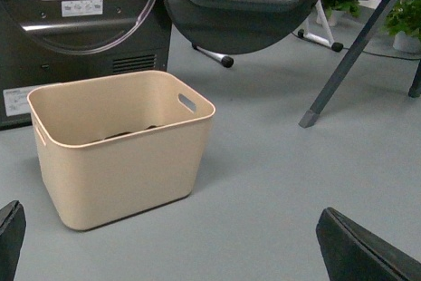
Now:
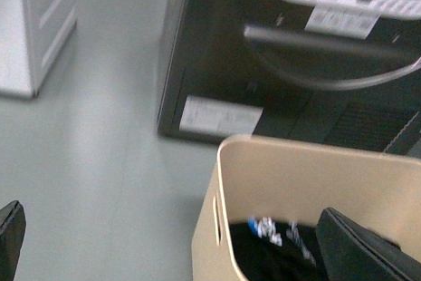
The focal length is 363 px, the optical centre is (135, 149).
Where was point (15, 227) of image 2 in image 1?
on the gripper
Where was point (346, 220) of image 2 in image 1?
on the gripper
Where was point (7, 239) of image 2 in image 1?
on the gripper
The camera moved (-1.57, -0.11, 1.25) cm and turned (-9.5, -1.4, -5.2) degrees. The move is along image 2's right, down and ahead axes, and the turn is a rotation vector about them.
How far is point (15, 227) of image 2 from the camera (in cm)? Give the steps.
In image 1: it moves with the camera, so can't triangulate
Depth by eye ≈ 9.3 cm
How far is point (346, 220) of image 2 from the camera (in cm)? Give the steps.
In image 1: it moves with the camera, so can't triangulate
Depth by eye ≈ 9.0 cm
